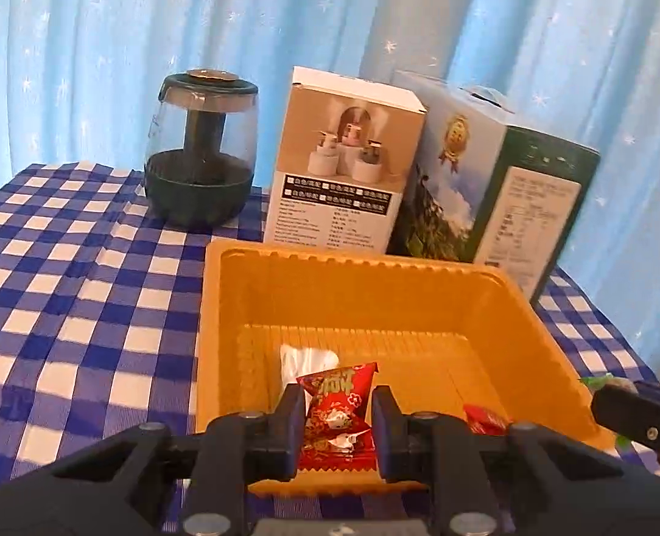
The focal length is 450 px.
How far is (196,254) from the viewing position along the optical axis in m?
0.454

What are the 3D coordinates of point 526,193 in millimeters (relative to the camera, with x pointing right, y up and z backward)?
(181, 70, -390)

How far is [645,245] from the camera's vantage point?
0.739 meters

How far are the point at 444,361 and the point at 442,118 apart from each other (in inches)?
9.79

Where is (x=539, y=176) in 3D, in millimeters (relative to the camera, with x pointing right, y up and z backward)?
(193, 86, -382)

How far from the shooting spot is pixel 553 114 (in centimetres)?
63.4

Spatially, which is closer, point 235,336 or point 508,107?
point 235,336

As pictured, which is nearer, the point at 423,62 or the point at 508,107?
the point at 508,107

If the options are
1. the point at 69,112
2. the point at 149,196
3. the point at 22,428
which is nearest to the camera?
the point at 22,428

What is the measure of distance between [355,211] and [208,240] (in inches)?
6.30

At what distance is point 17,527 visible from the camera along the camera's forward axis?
1.91 inches

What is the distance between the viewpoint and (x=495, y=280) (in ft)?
1.323

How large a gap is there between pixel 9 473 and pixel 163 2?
0.711 metres

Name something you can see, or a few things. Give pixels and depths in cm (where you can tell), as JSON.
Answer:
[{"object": "white box", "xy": [347, 162], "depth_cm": 44.0}, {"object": "small red candy", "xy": [484, 420], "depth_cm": 27.3}, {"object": "green box", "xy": [499, 198], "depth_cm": 38.8}, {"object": "orange tray", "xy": [225, 326]}, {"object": "white packet", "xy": [307, 359], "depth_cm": 31.7}, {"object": "dark glass jar", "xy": [201, 156]}]

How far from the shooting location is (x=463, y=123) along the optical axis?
41.5 cm

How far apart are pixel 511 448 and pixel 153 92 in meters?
0.800

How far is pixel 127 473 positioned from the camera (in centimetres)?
7.0

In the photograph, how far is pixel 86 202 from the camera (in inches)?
19.46
